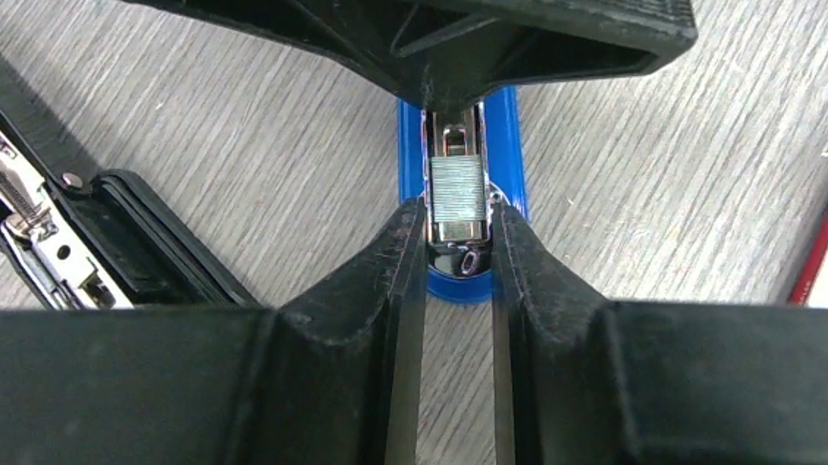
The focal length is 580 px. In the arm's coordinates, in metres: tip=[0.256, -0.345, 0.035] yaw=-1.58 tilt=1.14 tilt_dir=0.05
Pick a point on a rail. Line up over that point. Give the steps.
Rail: pixel (460, 231)
Going straight down, the gripper lands at: (455, 213)
Error right in the picture ≈ 0.003 m
Error up in the picture ≈ -0.006 m
Picture right, in the arm's axes = (cos(yaw), sin(yaw)) = (cos(-1.58), sin(-1.58)) = (-0.009, -1.000)
Picture up, in the arm's axes = (-sin(yaw), cos(yaw)) = (1.000, -0.009)
Move = error right × picture right + error up × picture up = 0.003 × (-0.009, -1.000) + (-0.006) × (1.000, -0.009) = (-0.006, -0.003) m
New position = tip + move = (0.256, -0.345) + (-0.006, -0.003) = (0.250, -0.348) m
Distance to move = √((-0.006)² + (-0.003)²) = 0.007 m
Already lined up (within 0.02 m)? 0.007 < 0.02, so yes
